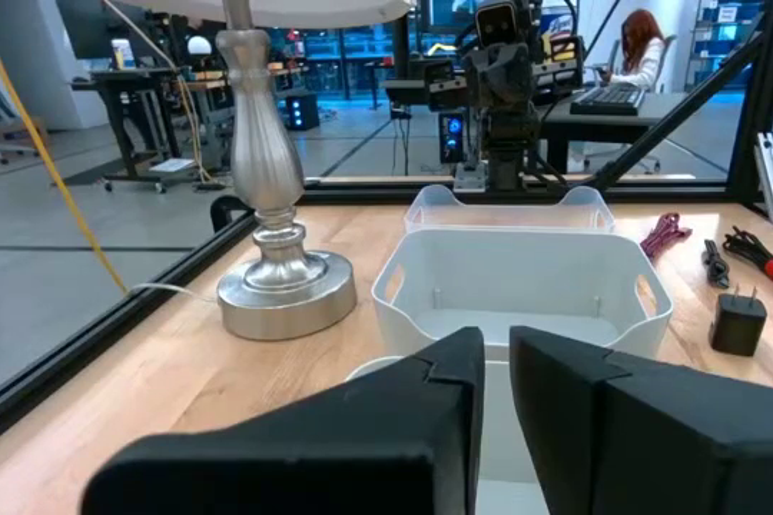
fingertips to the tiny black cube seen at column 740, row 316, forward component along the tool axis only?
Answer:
23.3 cm
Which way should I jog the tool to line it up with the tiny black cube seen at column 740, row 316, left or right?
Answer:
Right
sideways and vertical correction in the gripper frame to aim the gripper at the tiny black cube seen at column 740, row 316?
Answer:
Right: 22.1 cm, down: 10.9 cm
